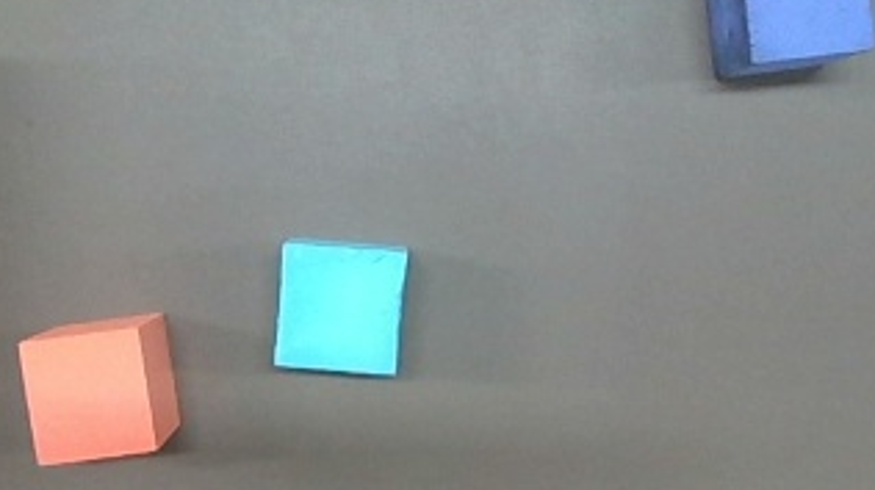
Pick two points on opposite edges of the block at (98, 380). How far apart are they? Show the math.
Real size ≈ 6.7 cm
Opposite edges: (90, 322), (110, 459)
Size in pixels = √((110 - 90)² + (459 - 322)²) = 138 px
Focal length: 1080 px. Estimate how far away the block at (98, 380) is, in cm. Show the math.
Distance from the camera = focal length × real size / size in pixels = 1080 × 6.7 / 138 = 52.4 cm
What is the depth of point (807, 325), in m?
0.576
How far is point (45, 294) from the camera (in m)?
0.574
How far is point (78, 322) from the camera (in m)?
0.575
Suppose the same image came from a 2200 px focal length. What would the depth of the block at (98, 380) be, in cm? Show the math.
Distance from the camera = focal length × real size / size in pixels = 2200 × 6.7 / 138 = 106.8 cm
